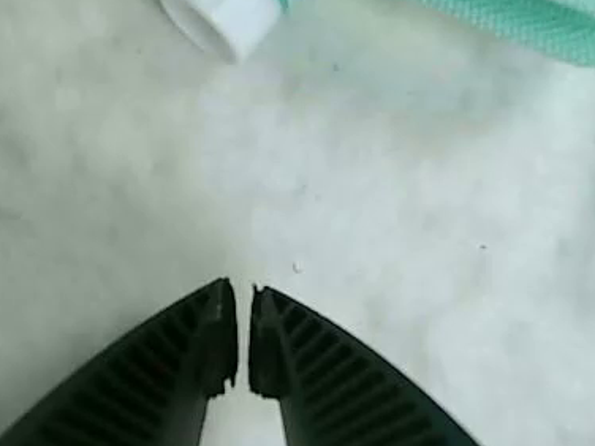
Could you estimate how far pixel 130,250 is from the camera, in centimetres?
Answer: It's roughly 14.4 cm from the lens.
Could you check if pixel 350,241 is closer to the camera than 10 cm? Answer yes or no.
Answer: no
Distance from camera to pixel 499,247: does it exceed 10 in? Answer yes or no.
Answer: no
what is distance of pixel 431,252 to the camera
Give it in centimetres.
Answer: The camera is 15.0 cm from pixel 431,252.
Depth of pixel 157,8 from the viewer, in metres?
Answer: 0.147 m or so.
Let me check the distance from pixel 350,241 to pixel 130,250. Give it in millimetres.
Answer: About 45 mm apart.
